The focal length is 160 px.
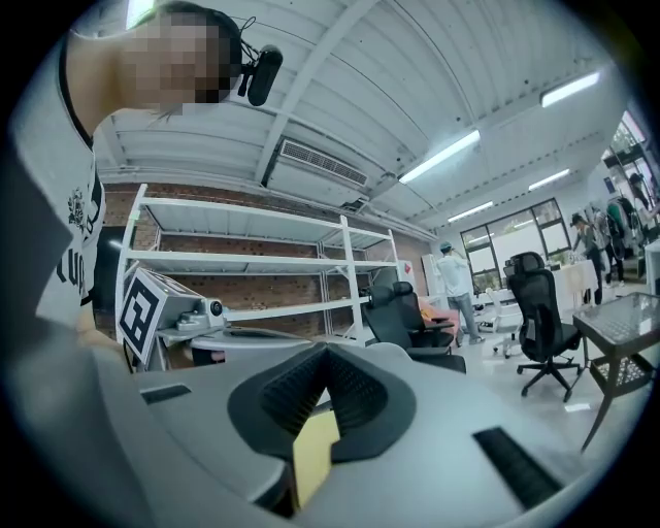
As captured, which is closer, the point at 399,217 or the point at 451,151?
the point at 451,151

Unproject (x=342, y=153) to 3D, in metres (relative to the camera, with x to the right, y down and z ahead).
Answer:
(0.166, -1.402, 1.763)

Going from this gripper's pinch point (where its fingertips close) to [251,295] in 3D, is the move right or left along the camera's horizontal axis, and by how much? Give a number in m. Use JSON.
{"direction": "left", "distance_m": 0.827}

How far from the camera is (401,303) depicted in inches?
69.10

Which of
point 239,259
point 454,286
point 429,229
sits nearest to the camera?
point 239,259

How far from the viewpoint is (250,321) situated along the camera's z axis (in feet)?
4.76

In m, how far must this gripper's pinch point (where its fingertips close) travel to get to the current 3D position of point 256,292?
1.67

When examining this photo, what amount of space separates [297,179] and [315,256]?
1.00 metres

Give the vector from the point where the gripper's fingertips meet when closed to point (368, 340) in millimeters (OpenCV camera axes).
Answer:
(393, 737, 1325)

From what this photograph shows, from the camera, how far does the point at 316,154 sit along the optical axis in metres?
1.51

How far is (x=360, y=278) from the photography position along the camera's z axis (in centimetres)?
242.8

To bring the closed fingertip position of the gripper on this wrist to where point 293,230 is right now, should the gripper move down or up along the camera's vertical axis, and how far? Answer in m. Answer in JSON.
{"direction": "up", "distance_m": 0.390}

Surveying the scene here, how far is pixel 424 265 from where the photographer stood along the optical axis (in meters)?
3.95

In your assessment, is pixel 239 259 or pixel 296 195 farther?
pixel 296 195

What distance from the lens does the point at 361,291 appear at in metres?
1.88

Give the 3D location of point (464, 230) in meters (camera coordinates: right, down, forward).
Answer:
(4.020, -0.938, 3.747)

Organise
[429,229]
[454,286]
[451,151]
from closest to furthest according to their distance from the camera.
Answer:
[451,151]
[454,286]
[429,229]

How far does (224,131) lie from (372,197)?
233.8 cm

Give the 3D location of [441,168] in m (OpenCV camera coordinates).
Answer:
(1.841, -1.536, 2.005)

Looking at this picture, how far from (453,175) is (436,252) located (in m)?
2.92

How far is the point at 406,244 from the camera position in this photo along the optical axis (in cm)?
374.2

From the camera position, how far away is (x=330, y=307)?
1.35 m

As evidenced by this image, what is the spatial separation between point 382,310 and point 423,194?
2798 millimetres

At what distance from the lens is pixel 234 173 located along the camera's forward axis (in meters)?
1.77

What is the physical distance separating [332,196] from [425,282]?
11.423ft

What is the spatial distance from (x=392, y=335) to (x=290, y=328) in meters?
1.14
